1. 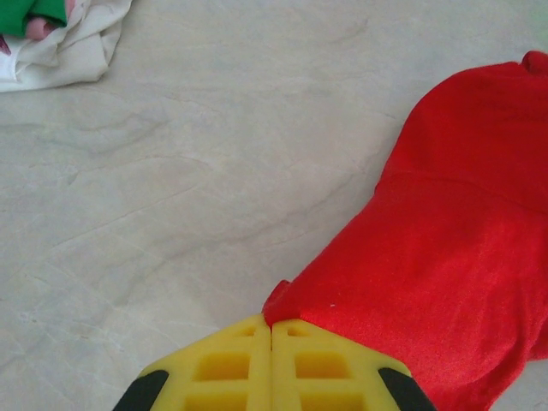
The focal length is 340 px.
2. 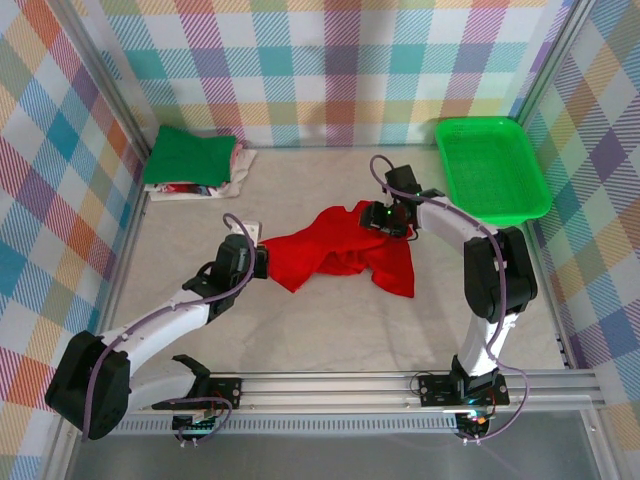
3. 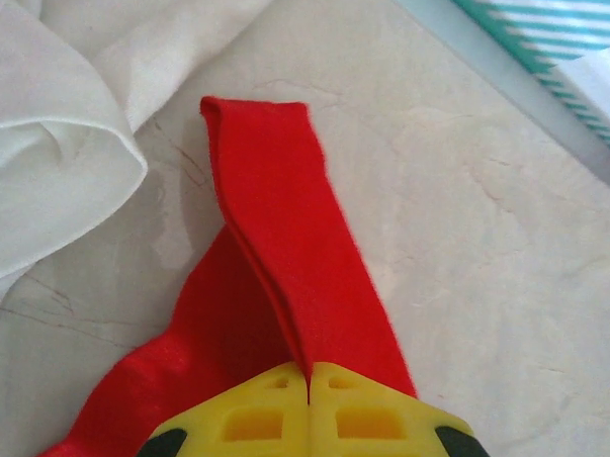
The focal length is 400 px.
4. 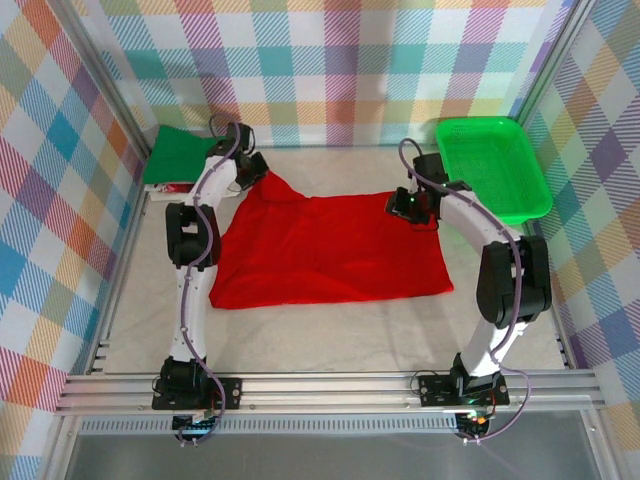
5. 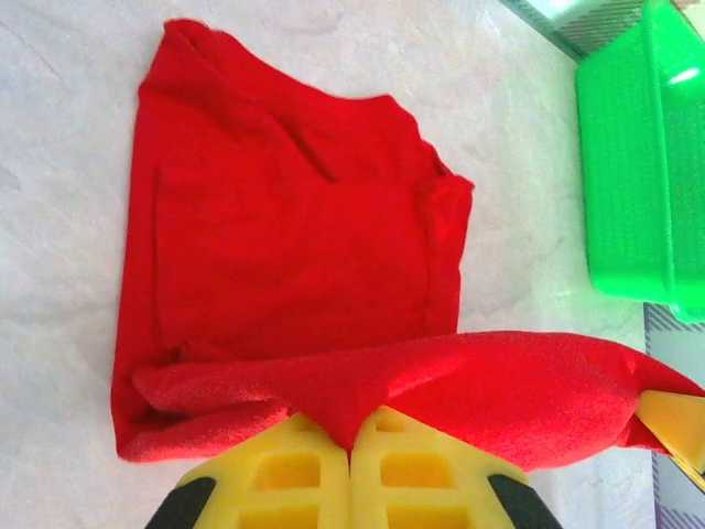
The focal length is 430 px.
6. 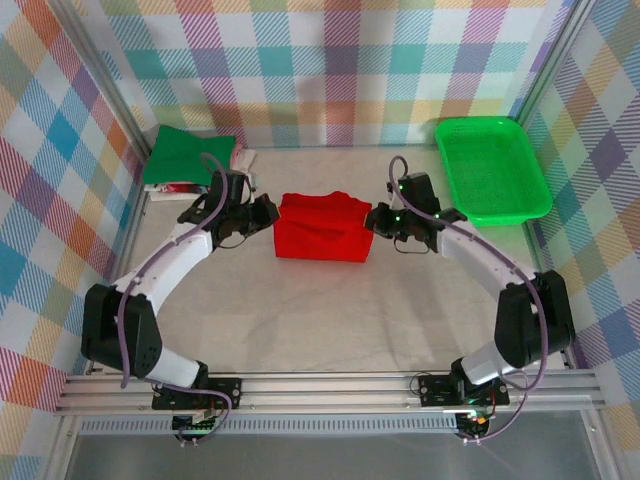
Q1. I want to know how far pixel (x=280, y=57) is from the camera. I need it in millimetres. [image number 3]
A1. I'd say 130 mm.

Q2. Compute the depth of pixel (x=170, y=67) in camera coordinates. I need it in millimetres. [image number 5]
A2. 236 mm, roughly.

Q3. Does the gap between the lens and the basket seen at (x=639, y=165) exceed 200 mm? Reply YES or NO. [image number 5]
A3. YES

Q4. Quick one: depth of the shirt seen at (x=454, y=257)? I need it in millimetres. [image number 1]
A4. It's about 170 mm away.

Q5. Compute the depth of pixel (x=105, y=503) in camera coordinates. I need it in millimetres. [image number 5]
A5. Roughly 206 mm.

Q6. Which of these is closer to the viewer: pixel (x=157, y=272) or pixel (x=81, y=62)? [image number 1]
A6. It's pixel (x=157, y=272).

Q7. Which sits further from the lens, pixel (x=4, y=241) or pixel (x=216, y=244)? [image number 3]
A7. I think pixel (x=216, y=244).

